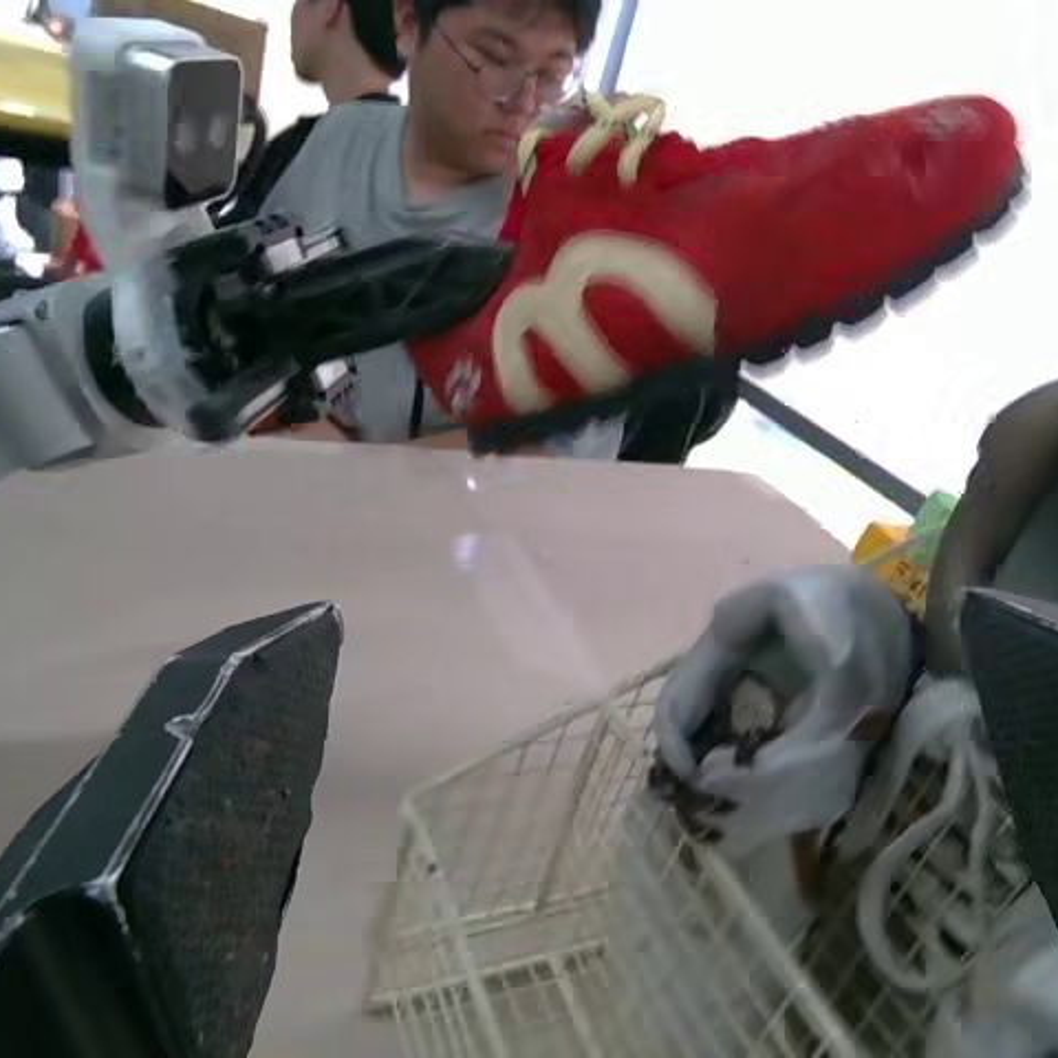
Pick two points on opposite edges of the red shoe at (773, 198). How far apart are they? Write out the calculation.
True size: about 13.9 cm
Endpoints: (497, 293), (1010, 117)
Size in the image = sqrt((1010 - 497)^2 + (293 - 117)^2) = 542 px
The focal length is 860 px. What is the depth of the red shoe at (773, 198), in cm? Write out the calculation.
Depth = focal length * true size / size in the image = 860 * 13.9 / 542 = 22.1 cm
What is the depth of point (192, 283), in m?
0.272
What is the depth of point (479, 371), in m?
0.258
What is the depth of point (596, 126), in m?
0.240
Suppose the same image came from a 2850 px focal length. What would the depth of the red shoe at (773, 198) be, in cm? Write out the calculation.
Depth = focal length * true size / size in the image = 2850 * 13.9 / 542 = 73.1 cm
